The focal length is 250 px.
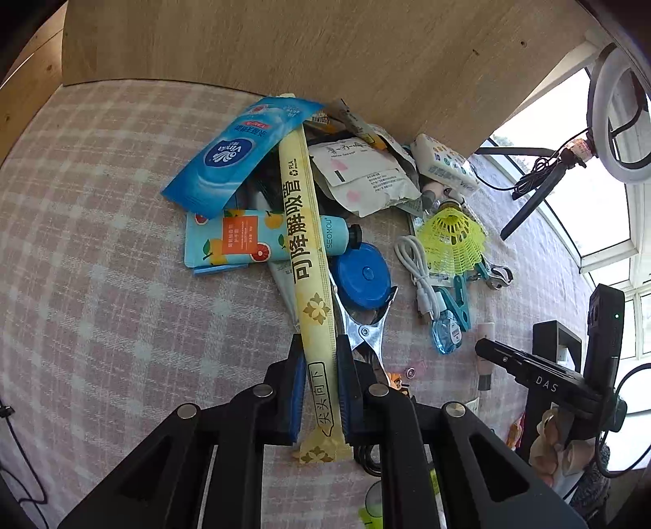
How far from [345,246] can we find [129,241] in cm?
14.9

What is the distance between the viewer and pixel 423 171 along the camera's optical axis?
0.217 metres

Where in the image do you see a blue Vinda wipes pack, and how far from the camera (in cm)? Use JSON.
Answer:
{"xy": [240, 153], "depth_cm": 14.5}

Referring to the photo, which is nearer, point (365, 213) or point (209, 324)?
point (209, 324)

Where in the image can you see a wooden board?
(285,53)

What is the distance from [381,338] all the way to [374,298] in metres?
0.029

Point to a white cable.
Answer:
(421, 271)

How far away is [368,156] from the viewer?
0.594 feet

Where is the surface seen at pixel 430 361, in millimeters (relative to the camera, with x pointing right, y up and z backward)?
(97, -76, -199)

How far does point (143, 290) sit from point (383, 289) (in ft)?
0.543

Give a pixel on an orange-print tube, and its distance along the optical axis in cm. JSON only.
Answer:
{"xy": [261, 242], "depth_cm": 14.7}

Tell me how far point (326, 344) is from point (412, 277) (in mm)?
128

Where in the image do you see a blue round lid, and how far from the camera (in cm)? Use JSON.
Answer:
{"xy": [360, 275], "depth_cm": 17.1}

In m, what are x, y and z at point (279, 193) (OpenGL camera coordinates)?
(-0.029, 0.055, -0.160)

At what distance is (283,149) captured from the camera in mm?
136

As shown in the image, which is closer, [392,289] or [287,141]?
[287,141]

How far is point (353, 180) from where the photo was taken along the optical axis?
0.546 feet

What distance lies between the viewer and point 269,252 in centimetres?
14.8

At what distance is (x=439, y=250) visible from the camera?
22.1 cm

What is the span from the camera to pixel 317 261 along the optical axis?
0.392ft

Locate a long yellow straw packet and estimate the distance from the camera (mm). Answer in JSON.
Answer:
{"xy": [307, 252], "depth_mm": 120}

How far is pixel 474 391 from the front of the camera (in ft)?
0.701
